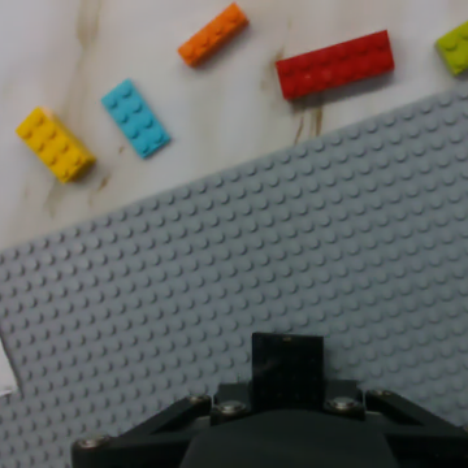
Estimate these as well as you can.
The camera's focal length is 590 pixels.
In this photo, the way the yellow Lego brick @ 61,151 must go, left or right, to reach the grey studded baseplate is right.
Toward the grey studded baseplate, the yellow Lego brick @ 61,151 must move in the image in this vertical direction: down.
